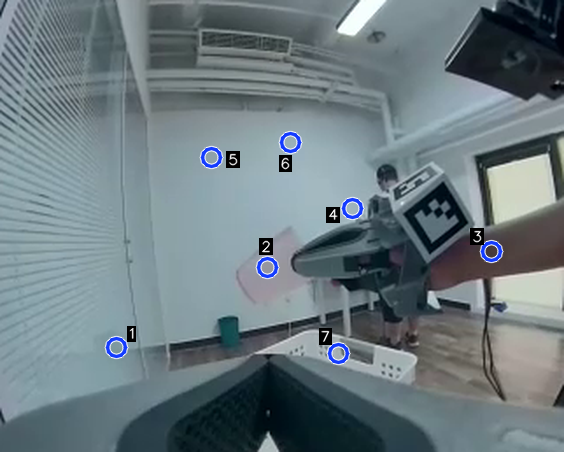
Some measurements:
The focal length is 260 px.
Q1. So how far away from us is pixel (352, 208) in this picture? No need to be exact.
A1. about 3.3 m

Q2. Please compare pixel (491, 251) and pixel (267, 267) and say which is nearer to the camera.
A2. pixel (491, 251)

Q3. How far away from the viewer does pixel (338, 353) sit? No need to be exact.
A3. about 0.5 m

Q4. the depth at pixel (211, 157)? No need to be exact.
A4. about 2.7 m

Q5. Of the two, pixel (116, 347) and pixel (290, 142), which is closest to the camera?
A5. pixel (116, 347)

